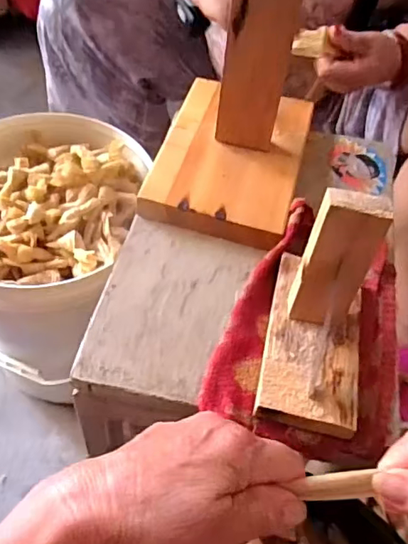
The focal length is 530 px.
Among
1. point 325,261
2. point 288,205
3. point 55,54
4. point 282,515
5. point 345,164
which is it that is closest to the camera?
point 282,515

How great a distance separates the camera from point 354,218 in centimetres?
34.4

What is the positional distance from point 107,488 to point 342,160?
461 mm

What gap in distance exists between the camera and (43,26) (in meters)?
0.807

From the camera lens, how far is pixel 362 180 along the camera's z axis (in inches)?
22.35

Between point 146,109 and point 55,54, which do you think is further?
point 146,109

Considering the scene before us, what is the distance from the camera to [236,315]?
17.32 inches

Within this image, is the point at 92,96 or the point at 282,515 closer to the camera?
the point at 282,515

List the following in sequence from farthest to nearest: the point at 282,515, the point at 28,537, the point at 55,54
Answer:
the point at 55,54
the point at 282,515
the point at 28,537

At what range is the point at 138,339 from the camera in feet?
1.401

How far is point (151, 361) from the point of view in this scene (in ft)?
1.374

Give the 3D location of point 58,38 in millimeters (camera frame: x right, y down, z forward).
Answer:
(-223, -358, 804)

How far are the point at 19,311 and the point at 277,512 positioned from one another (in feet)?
1.432

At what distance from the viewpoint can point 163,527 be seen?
0.758ft

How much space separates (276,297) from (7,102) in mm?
1208

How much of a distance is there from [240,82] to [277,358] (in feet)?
0.839

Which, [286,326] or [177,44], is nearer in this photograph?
[286,326]

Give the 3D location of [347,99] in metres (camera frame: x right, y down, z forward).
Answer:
(0.216, -0.260, 0.796)

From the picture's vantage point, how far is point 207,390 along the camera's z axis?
401 mm

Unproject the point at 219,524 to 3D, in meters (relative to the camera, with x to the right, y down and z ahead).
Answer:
(0.007, 0.110, 0.235)

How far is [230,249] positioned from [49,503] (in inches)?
11.88

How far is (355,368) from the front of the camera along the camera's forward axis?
408 mm

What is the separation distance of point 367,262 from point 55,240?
0.408 meters
